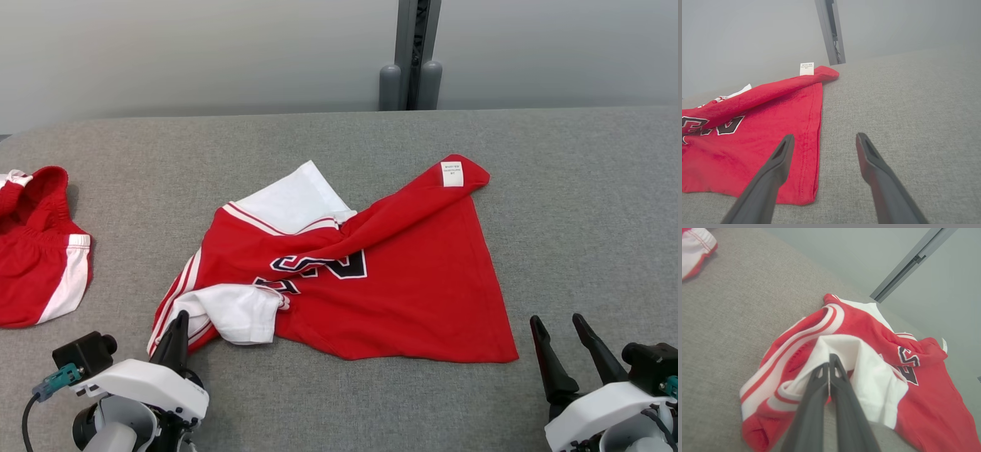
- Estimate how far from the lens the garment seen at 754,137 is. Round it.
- Roughly 8 in
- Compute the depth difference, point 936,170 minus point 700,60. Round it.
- Roughly -21 in
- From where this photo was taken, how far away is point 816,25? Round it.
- Roughly 22 in
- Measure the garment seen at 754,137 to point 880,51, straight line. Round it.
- Roughly 22 in
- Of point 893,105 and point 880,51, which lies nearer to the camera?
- Point 893,105
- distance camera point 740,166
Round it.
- Roughly 7 in
